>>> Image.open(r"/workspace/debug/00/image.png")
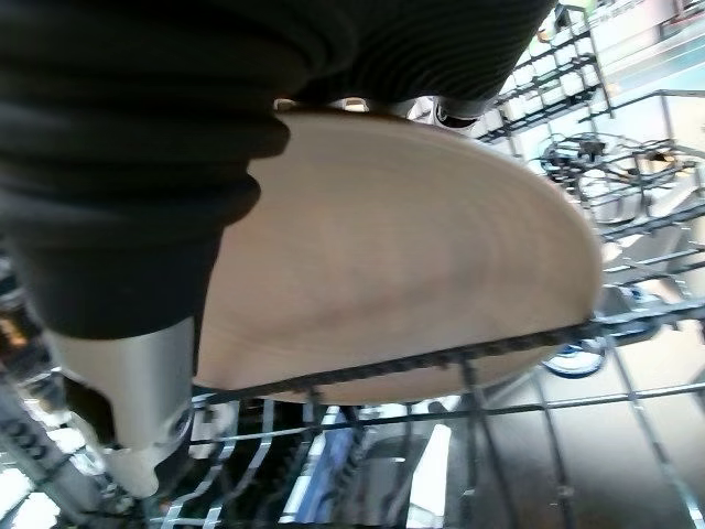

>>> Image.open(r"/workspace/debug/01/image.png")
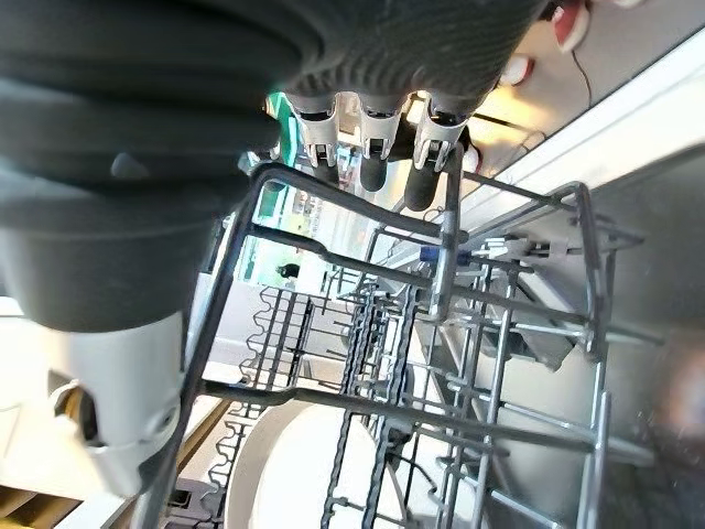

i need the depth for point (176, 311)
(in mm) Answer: around 69 mm
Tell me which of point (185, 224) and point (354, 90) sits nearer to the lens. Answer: point (185, 224)
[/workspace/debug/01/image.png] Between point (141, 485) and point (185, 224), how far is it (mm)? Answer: around 65 mm
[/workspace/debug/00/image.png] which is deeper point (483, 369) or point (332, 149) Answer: point (483, 369)
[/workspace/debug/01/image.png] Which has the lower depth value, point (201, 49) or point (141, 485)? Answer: point (201, 49)
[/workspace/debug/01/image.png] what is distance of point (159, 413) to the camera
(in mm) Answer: around 75 mm
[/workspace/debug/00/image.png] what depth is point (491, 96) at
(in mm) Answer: around 91 mm
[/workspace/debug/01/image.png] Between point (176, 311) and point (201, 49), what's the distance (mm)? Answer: around 45 mm
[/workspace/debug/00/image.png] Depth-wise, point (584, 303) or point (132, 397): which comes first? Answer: point (132, 397)
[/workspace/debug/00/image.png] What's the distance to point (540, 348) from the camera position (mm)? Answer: around 166 mm
